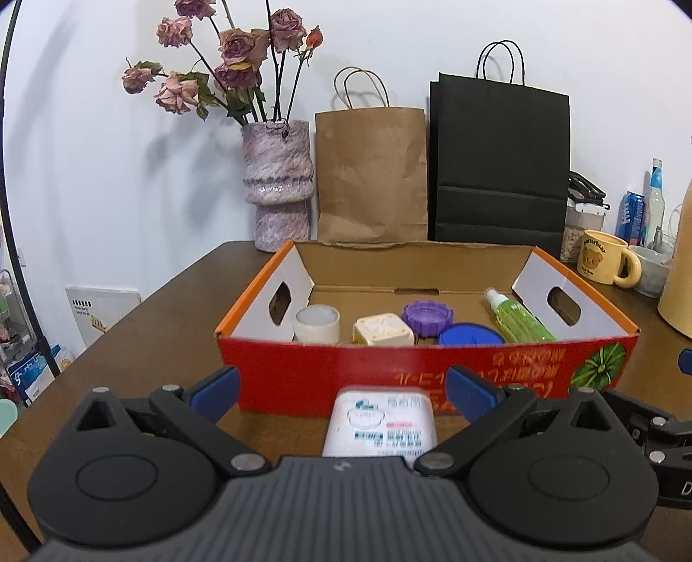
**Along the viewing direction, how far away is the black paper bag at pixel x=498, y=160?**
Roughly 47.7 centimetres

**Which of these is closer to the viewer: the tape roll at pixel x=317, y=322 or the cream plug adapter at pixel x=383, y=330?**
The cream plug adapter

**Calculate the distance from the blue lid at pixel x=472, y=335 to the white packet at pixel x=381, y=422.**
Roughly 16.7 centimetres

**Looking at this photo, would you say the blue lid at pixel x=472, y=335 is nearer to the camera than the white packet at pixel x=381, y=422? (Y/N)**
N

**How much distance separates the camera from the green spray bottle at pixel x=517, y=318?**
Roughly 30.3 centimetres

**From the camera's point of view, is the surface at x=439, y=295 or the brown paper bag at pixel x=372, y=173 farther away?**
The brown paper bag at pixel x=372, y=173

